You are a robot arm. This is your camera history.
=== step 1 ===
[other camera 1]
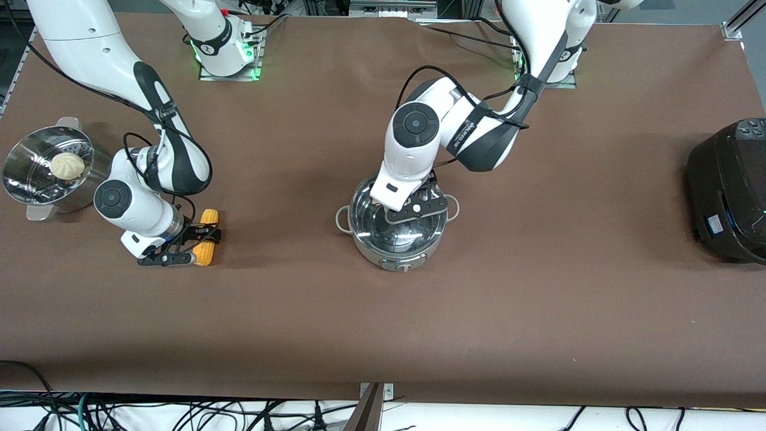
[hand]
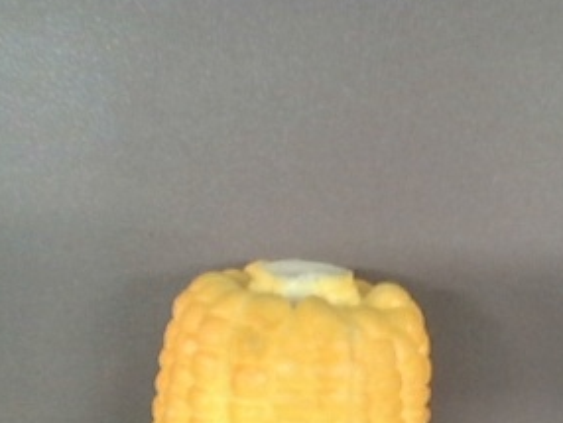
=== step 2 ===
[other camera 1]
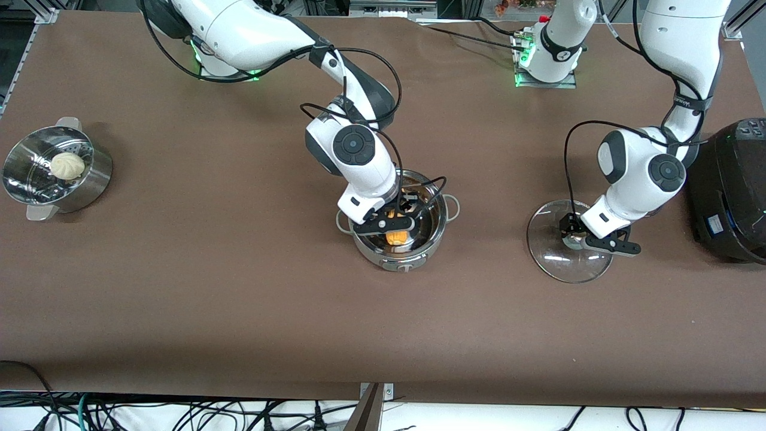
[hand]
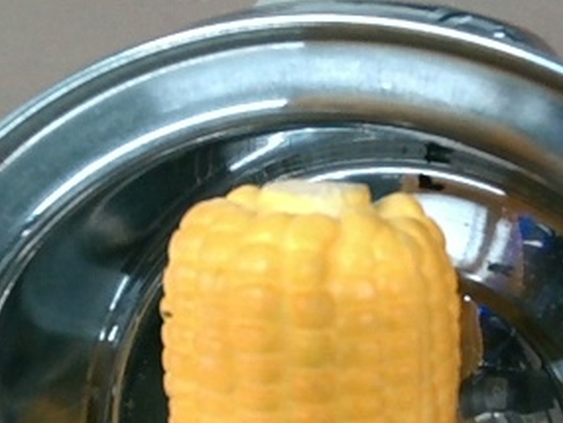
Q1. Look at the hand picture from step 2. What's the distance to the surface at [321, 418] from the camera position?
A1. 10.7 cm

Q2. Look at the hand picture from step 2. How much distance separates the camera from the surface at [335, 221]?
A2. 11.2 cm

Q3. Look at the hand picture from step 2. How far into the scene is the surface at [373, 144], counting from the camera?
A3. 15.9 cm

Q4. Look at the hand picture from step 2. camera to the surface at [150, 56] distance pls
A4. 15.0 cm

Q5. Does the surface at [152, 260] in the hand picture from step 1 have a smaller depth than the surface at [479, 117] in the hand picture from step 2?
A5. Nope

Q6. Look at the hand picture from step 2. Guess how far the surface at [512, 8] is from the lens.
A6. 26.6 cm

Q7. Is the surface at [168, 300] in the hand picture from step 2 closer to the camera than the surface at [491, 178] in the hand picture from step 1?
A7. Yep

